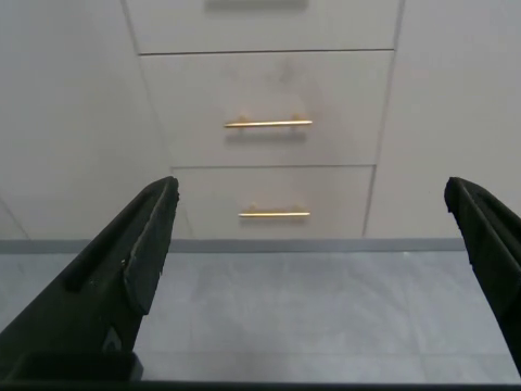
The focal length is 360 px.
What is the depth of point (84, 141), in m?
0.682
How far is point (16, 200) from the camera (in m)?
0.799
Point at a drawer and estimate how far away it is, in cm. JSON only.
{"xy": [322, 87], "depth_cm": 60.4}
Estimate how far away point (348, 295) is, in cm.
81.3
